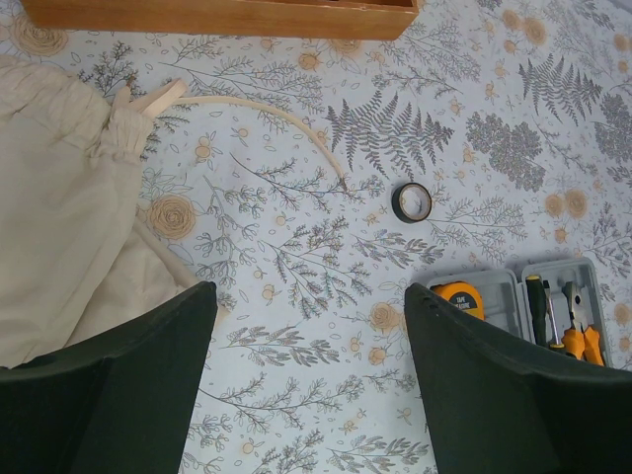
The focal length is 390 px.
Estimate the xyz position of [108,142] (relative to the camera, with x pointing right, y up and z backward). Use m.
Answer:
(-0.154, 0.073, -0.279)

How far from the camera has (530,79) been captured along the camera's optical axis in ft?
1.636

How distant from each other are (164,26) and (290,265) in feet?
0.790

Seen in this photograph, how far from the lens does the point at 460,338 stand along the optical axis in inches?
3.64

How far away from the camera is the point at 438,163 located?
1.417ft

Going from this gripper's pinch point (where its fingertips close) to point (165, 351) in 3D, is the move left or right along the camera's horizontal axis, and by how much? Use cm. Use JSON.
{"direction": "left", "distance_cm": 3.6}

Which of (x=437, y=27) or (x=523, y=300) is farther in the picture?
(x=437, y=27)

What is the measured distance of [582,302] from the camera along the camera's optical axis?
0.452 m

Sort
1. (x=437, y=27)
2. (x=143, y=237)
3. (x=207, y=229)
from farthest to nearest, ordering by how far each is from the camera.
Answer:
(x=437, y=27) > (x=207, y=229) > (x=143, y=237)

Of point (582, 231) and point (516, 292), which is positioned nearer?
point (516, 292)

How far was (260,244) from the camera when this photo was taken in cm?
35.2

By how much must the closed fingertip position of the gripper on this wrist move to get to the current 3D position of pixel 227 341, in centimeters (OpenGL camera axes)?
(-7.5, -6.7, -18.4)

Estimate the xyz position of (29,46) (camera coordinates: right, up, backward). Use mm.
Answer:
(-233, 158, -307)

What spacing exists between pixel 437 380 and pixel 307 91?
0.340m

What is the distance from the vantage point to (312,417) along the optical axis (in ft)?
1.150

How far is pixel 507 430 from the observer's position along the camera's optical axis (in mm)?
70

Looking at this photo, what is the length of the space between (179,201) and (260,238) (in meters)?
0.077

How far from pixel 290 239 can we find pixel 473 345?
28.4 centimetres

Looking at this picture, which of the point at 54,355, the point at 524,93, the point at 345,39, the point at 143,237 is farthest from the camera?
the point at 524,93

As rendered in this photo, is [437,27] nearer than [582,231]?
Yes

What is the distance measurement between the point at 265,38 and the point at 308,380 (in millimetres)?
334

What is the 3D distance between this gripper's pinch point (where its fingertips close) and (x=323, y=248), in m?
0.224

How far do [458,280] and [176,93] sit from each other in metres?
0.320

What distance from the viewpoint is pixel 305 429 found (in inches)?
13.67

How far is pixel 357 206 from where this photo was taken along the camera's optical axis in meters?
0.391

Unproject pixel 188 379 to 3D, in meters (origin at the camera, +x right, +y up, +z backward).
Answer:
(-0.040, -0.042, -0.117)

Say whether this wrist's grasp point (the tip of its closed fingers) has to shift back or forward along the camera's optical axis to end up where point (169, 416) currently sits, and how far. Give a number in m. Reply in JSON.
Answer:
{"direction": "back", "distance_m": 0.047}
